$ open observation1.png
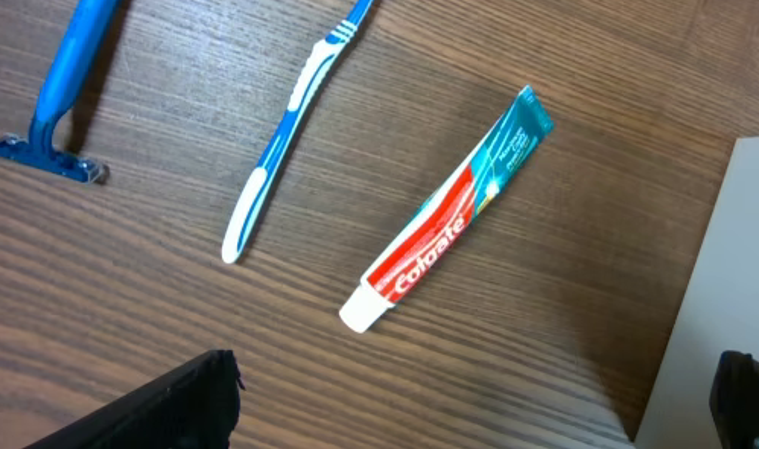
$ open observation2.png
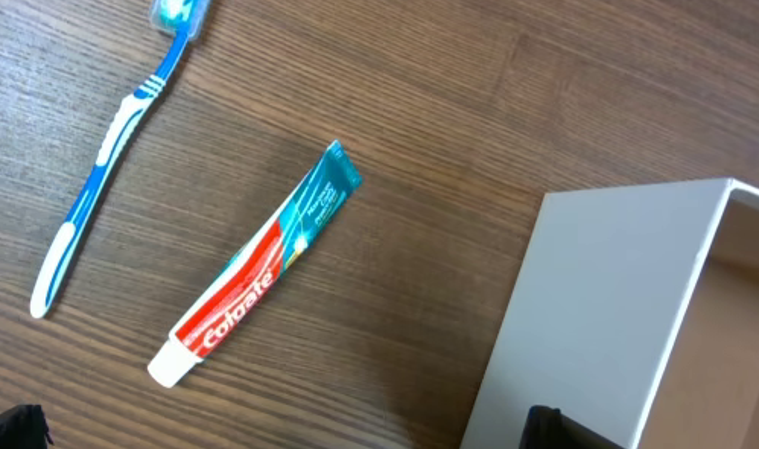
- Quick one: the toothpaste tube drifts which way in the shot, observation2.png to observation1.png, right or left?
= right
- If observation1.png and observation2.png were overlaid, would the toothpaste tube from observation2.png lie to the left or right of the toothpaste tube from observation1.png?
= left
